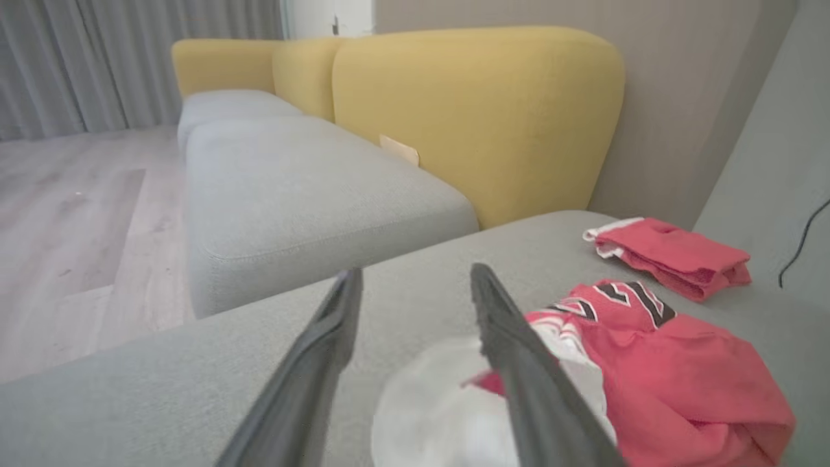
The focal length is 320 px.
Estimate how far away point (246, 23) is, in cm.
282.2
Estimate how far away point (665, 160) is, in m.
0.677
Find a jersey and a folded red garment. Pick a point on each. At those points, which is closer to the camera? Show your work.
Jersey: at (675, 369), depth ~ 19.0 cm
Folded red garment: at (675, 256), depth ~ 36.8 cm
Compare the depths: 19.0 < 36.8
Answer: jersey
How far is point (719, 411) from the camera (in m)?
0.178
